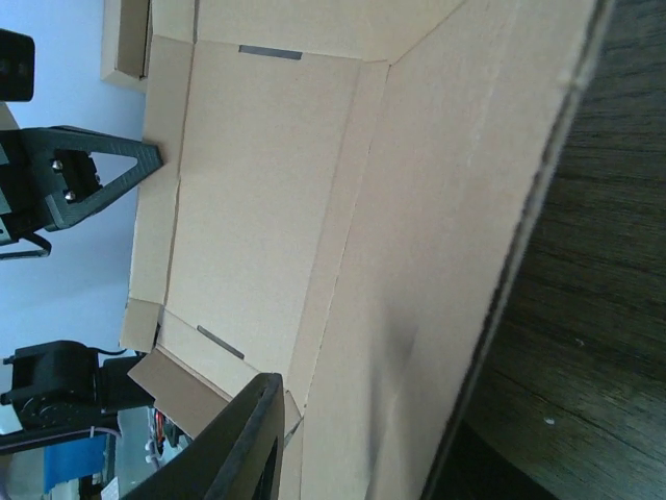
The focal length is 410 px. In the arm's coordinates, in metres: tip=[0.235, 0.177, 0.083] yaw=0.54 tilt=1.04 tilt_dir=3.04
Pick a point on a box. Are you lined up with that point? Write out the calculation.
Box: pixel (338, 210)
Where the gripper would land, going straight down: (513, 364)
Offset right in the picture ~ -0.096 m
Offset up in the picture ~ 0.068 m
Picture right, in the arm's axes = (cos(yaw), sin(yaw)) = (cos(0.54), sin(0.54)) = (0.858, 0.514)
Picture up, in the arm's axes = (-sin(yaw), cos(yaw)) = (-0.514, 0.858)
Move = offset right * picture right + offset up * picture up = -0.096 * (0.858, 0.514) + 0.068 * (-0.514, 0.858) = (-0.117, 0.009) m
Goal = tip + move = (0.235, 0.177) + (-0.117, 0.009) = (0.118, 0.186) m
Distance to move = sqrt((-0.117)**2 + 0.009**2) = 0.117 m
Lined up (within 0.02 m)? 0.117 >= 0.02, so no
